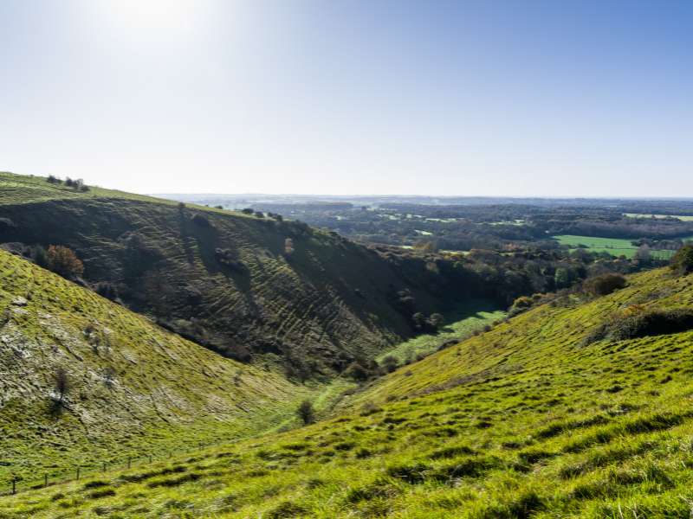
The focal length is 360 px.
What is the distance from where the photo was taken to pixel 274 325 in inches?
3113

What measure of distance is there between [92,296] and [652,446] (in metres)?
69.2

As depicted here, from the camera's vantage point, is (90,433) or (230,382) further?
(230,382)

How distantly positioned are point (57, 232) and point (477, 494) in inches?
3760

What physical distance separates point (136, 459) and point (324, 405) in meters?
28.0

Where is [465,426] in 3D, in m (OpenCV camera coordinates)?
(5.32, 7.49, 16.19)

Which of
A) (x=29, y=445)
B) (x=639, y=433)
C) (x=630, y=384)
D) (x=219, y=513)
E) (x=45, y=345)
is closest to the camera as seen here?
(x=639, y=433)

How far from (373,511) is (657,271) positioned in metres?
65.2

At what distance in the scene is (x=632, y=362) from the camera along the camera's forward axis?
21438 mm

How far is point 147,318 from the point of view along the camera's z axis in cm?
6594

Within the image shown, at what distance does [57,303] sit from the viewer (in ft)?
160

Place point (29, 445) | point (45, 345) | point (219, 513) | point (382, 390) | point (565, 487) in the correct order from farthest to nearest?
point (382, 390)
point (45, 345)
point (29, 445)
point (219, 513)
point (565, 487)

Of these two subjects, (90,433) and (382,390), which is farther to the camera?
(382,390)

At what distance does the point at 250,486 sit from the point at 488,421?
34.0 ft

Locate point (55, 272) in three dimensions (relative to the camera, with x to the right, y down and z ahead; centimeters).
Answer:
(-5095, 220, 6334)

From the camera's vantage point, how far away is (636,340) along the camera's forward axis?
84.5 ft

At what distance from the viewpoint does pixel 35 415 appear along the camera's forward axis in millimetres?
31422

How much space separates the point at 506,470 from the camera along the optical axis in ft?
29.0

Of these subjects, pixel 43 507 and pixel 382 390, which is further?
pixel 382 390

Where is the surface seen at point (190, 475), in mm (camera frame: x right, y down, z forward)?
(-6698, 9258, 15523)

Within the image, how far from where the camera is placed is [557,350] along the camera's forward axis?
105ft

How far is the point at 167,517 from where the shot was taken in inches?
421

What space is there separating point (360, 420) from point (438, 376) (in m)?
24.1
